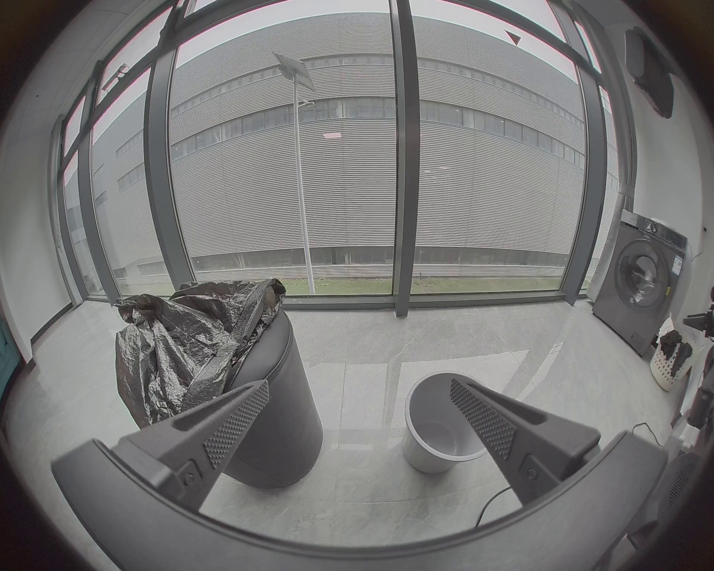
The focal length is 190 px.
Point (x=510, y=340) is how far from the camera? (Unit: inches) 32.7 inches
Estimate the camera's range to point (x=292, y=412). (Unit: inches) 11.5 inches
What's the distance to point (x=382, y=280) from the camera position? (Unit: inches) 45.6 inches
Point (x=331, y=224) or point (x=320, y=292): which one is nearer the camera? Point (x=331, y=224)
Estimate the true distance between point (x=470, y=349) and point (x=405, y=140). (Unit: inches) 39.0 inches
